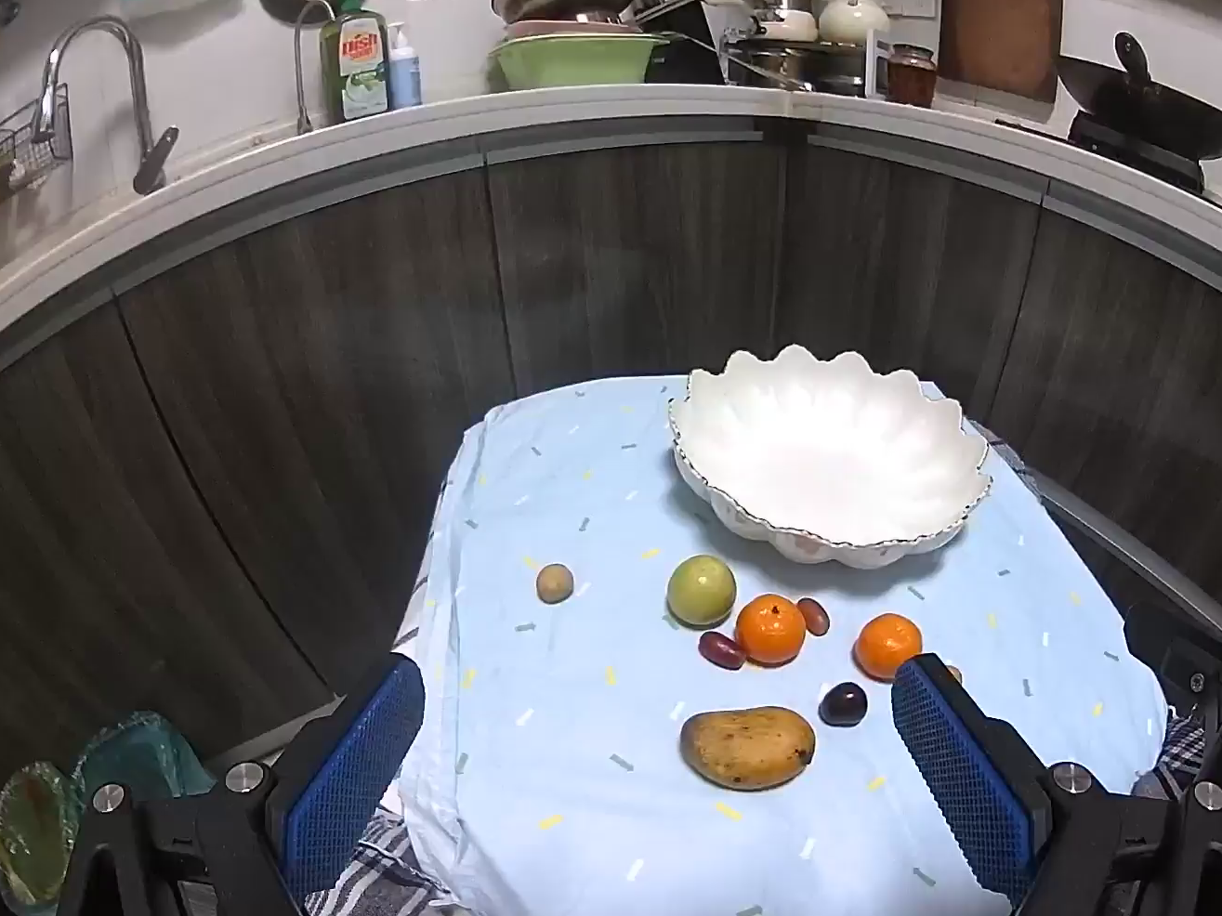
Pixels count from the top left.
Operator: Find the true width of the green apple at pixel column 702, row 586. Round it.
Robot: 0.05 metres
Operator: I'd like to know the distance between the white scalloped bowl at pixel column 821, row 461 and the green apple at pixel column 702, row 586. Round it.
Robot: 0.22 metres
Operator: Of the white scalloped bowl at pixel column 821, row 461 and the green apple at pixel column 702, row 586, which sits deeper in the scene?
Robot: the white scalloped bowl
